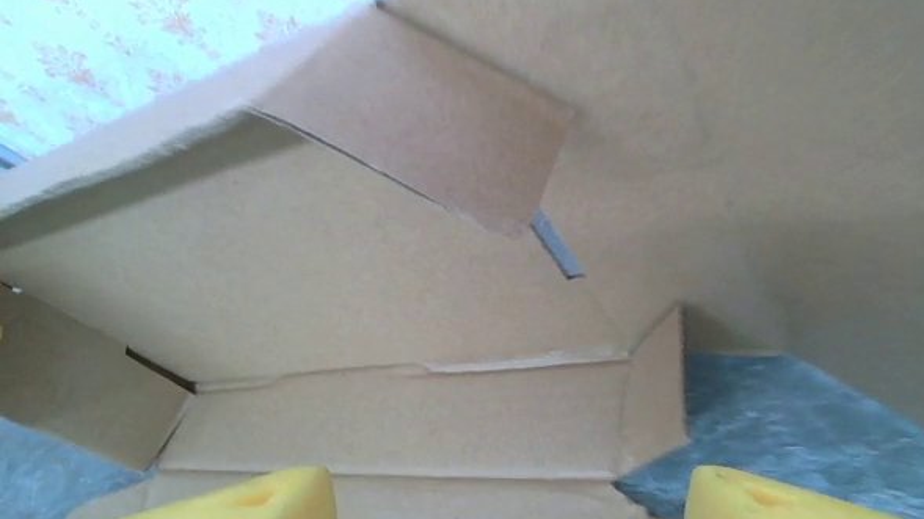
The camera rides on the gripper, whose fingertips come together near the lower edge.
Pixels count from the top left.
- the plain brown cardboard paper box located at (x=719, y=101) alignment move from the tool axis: right 1.8 in; up 1.8 in
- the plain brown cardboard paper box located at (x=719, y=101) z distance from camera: 5.3 in
